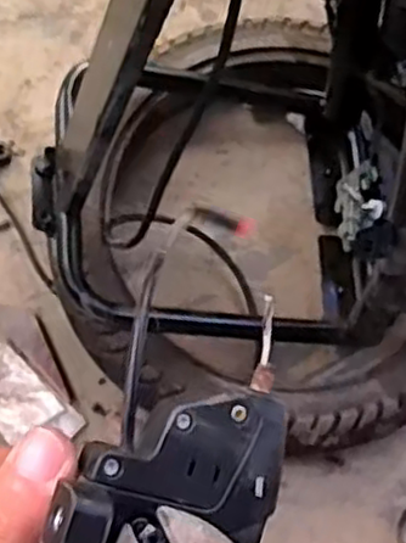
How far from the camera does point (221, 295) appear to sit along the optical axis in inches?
26.51

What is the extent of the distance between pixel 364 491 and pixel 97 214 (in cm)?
30.0

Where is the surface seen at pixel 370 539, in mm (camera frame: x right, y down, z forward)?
(130, 208, 624)

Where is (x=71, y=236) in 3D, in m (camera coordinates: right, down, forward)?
(-0.094, -0.024, 0.571)

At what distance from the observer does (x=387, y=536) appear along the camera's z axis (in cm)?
62.6

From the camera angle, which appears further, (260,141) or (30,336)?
(260,141)

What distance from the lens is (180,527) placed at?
0.20 metres

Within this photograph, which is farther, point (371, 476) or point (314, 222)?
point (314, 222)

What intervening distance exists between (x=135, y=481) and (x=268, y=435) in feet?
0.14

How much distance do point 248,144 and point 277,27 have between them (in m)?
0.10

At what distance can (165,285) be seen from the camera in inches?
26.23

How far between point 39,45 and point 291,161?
10.07 inches

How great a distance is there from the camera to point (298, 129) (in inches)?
29.28

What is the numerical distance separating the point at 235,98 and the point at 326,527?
0.38 meters

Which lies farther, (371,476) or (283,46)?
(283,46)

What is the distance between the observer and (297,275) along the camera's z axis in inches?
27.21

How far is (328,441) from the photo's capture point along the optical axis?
23.58 inches

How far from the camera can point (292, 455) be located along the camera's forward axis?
623 millimetres

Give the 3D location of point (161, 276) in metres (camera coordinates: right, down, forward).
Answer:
(-0.035, 0.005, 0.666)

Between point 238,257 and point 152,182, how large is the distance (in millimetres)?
97

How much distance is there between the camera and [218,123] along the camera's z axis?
73.4cm
